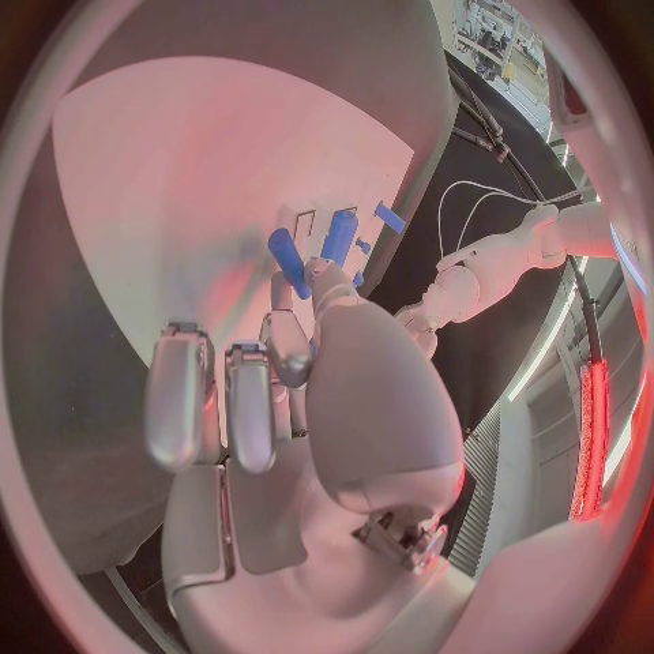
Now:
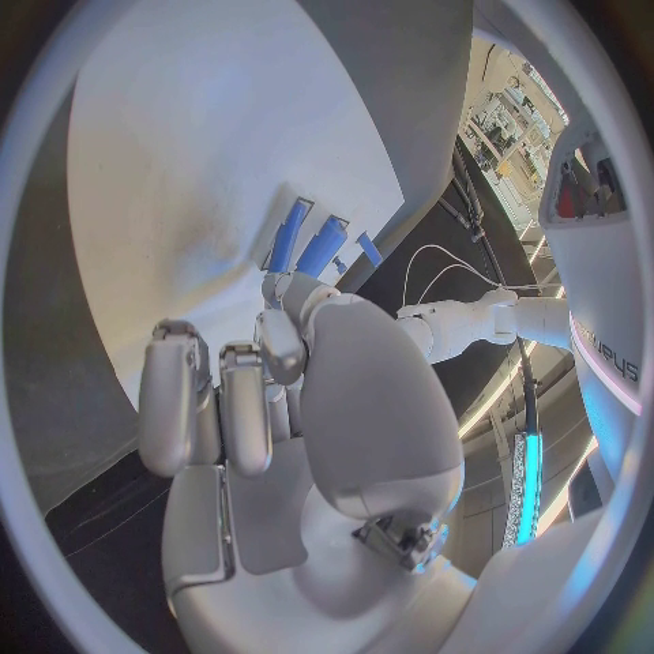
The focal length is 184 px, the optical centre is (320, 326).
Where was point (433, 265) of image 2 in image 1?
[465, 202]
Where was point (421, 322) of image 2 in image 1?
[463, 269]
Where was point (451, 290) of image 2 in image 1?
[489, 224]
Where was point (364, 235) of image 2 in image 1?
[380, 205]
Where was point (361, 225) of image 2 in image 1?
[374, 197]
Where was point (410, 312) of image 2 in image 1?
[451, 262]
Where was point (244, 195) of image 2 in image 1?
[249, 237]
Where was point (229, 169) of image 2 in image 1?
[228, 226]
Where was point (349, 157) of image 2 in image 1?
[336, 147]
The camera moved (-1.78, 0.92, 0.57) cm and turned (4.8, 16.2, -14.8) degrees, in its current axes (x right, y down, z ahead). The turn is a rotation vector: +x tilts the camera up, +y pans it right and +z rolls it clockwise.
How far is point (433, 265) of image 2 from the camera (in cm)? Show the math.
Match in image 1: (465, 202)
Lens distortion: too large to triangulate
Depth by eye ≈ 62.0 cm
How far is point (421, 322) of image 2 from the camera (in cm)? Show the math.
Match in image 1: (463, 269)
Lens distortion: too large to triangulate
Depth by eye ≈ 33.9 cm
